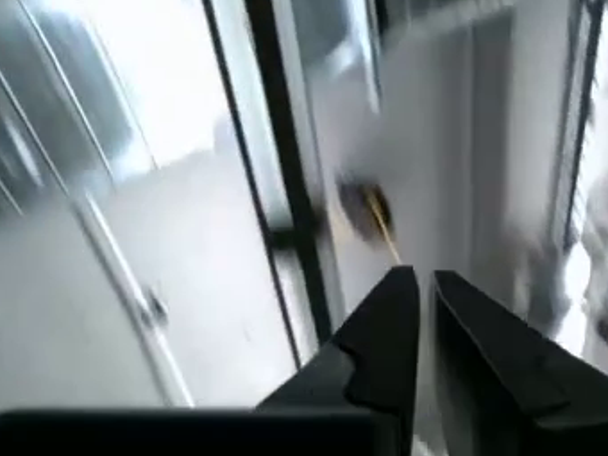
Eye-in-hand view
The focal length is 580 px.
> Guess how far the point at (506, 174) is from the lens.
2.55m.
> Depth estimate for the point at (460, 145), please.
2.31m.
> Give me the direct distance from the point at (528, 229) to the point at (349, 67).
1.53m.
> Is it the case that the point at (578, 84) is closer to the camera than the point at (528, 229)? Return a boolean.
True
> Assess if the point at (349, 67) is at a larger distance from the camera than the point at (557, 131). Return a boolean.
False
